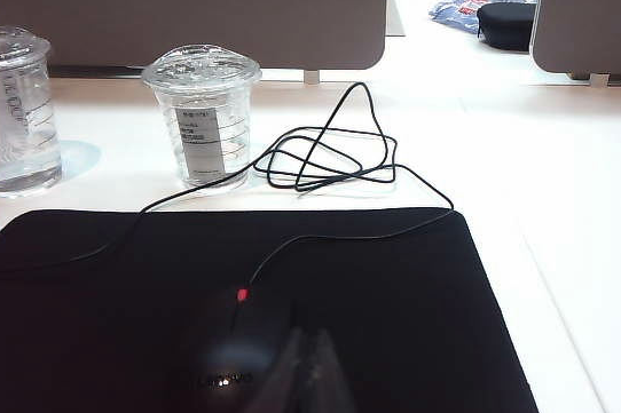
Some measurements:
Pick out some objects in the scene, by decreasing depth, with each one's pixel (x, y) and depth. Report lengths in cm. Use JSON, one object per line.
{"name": "black case", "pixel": [503, 25], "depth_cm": 89.1}
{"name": "clear plastic cup", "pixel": [202, 92], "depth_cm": 41.4}

